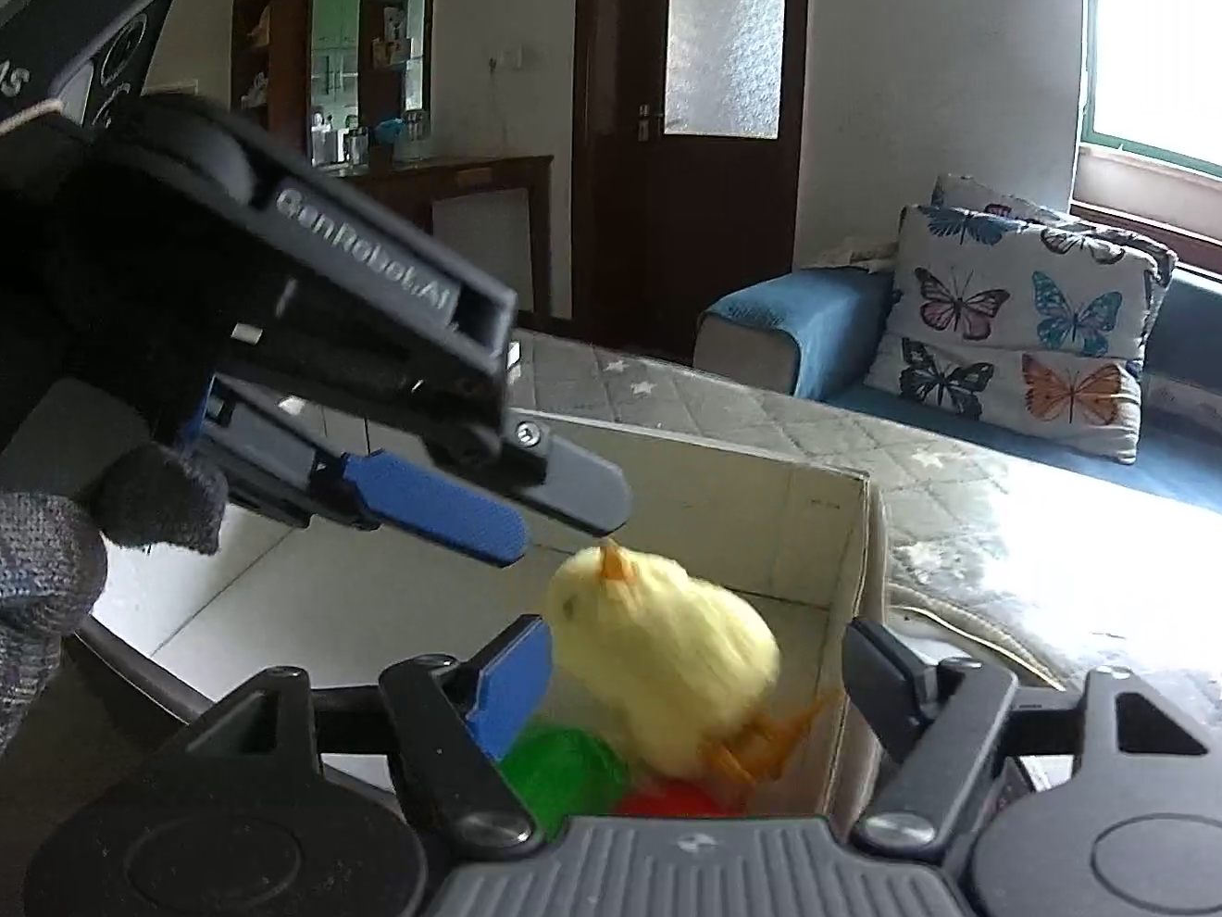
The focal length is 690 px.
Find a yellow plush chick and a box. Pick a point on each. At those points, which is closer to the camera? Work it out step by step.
Yellow plush chick: pixel (662, 646), depth ≈ 18.6 cm
Box: pixel (333, 599), depth ≈ 27.4 cm
Compare the depths: 18.6 < 27.4
Answer: yellow plush chick
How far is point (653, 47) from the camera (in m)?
2.185
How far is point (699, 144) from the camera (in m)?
2.179
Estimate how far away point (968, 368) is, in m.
1.365
